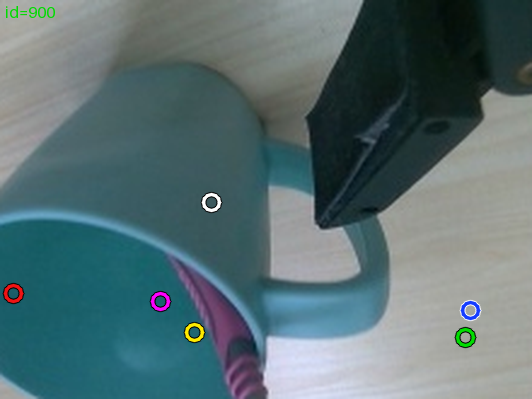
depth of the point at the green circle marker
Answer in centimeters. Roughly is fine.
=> 26
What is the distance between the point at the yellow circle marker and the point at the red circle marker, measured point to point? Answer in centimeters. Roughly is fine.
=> 6
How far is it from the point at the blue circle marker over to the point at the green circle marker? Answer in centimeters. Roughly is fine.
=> 2
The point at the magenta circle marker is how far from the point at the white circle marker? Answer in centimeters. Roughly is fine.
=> 7
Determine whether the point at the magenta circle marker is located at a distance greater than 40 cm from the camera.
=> no
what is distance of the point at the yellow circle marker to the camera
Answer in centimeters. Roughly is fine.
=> 17
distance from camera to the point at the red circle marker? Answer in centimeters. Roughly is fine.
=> 15
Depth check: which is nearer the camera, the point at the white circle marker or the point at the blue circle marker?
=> point at the white circle marker
